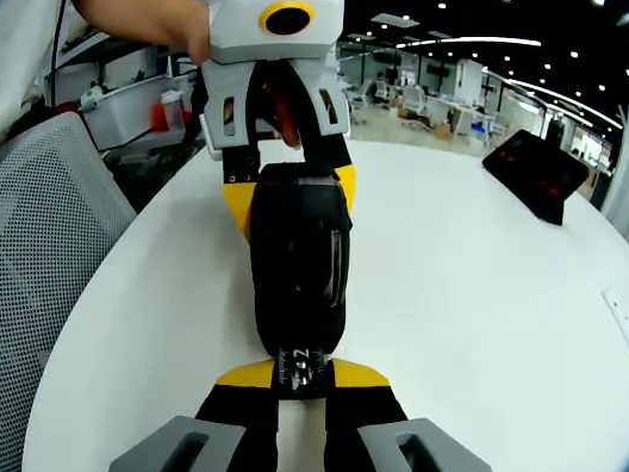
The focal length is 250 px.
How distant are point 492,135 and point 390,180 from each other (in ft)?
15.759

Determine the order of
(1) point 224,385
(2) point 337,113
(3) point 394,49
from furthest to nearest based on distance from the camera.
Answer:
(3) point 394,49 → (2) point 337,113 → (1) point 224,385

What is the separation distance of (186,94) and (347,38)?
4863 millimetres

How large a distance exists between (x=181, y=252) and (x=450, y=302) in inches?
8.70

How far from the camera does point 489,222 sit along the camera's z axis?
26.5 cm

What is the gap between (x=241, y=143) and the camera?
0.140 meters

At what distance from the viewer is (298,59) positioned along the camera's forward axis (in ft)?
0.444

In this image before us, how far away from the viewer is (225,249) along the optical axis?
0.663 ft

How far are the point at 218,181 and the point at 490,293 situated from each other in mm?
331

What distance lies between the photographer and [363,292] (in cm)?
17.3

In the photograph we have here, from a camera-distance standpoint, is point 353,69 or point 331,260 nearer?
point 331,260

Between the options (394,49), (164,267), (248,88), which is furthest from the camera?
(394,49)

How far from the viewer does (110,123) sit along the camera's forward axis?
687 mm

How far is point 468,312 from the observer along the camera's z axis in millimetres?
158

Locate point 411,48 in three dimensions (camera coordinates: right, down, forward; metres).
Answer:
(2.113, -3.965, 3.974)

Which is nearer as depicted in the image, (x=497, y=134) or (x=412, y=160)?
(x=412, y=160)

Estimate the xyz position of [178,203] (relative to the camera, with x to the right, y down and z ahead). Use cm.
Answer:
(-15.7, -3.8, 26.0)

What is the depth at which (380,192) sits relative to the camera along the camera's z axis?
0.299 m

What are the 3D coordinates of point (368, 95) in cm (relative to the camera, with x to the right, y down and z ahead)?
(106.0, -266.8, 422.1)

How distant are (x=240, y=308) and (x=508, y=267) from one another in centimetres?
24.9

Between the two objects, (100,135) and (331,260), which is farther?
(100,135)

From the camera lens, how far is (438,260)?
204 mm

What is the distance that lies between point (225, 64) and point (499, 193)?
439 millimetres
